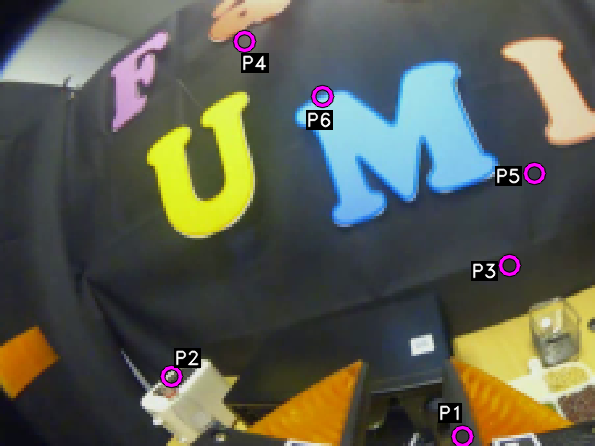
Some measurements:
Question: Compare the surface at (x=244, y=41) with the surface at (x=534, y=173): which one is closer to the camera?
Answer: the surface at (x=534, y=173)

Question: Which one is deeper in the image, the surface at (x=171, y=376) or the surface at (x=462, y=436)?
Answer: the surface at (x=171, y=376)

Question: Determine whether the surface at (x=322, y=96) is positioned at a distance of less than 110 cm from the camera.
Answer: yes

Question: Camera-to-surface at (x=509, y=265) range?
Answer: 48.9 cm

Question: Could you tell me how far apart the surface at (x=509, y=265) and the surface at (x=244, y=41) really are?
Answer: 85.5 cm

